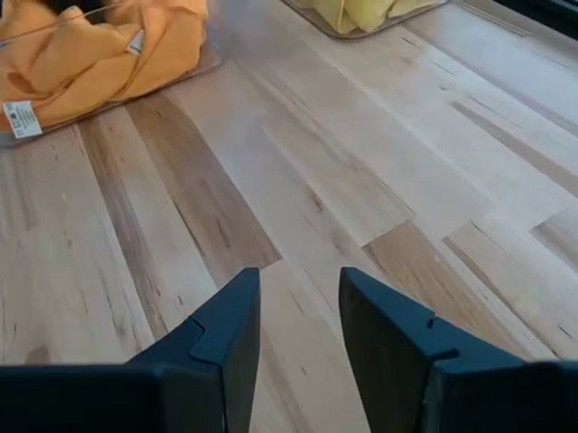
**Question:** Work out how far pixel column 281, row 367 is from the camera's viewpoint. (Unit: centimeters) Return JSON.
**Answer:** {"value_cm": 20.6}

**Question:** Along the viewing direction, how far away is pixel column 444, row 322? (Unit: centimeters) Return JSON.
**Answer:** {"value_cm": 7.4}

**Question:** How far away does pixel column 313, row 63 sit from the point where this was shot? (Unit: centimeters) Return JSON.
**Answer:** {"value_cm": 36.0}

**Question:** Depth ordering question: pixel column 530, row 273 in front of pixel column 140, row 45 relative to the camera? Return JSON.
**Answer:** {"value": true}

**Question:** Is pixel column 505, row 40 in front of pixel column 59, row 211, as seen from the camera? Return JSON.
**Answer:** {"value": false}

